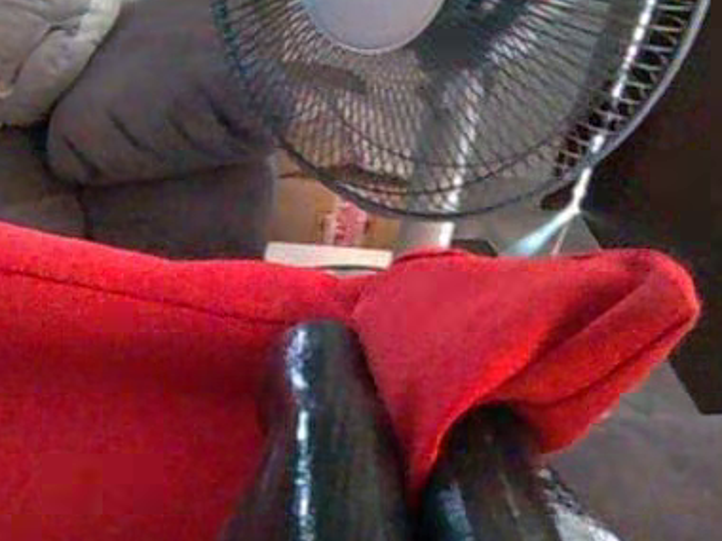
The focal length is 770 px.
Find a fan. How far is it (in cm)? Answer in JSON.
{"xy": [447, 59], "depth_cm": 49.8}
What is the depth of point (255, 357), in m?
0.100
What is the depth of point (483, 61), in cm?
49.1
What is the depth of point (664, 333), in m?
0.069
